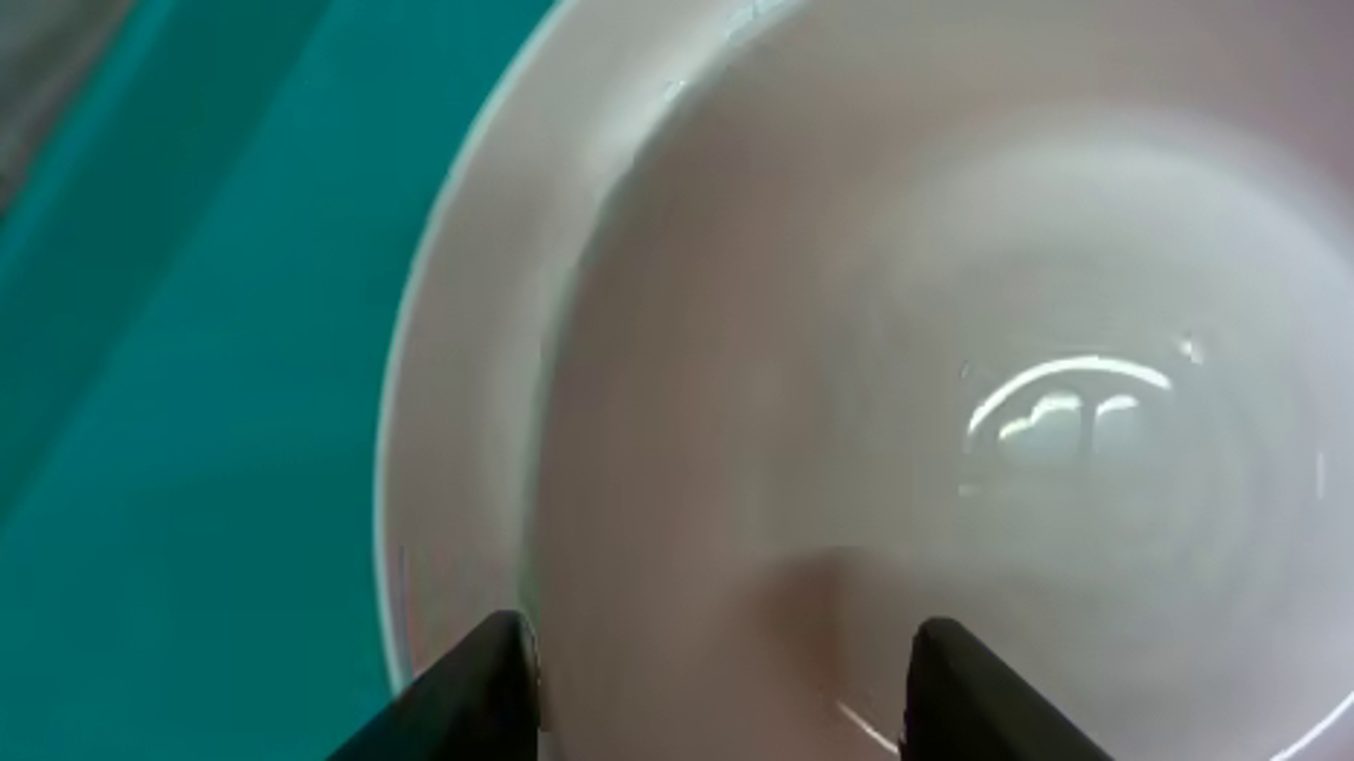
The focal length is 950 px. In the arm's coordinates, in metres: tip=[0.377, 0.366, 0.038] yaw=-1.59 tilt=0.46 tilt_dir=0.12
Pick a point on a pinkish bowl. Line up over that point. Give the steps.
Pinkish bowl: pixel (1079, 355)
Spot straight below the gripper: (735, 581)
Error right in the picture ~ 0.046 m
Error up in the picture ~ 0.032 m
Picture right, in the arm's axes = (cos(yaw), sin(yaw)) = (cos(-1.59), sin(-1.59)) = (-0.019, -1.000)
Picture up, in the arm's axes = (-sin(yaw), cos(yaw)) = (1.000, -0.019)
Move = error right * picture right + error up * picture up = 0.046 * (-0.019, -1.000) + 0.032 * (1.000, -0.019) = (0.031, -0.047) m
Target = tip + move = (0.377, 0.366) + (0.031, -0.047) = (0.408, 0.319) m
Distance to move = sqrt(0.031**2 + (-0.047)**2) = 0.056 m
Already lined up (within 0.02 m)? 0.056 >= 0.02, so no
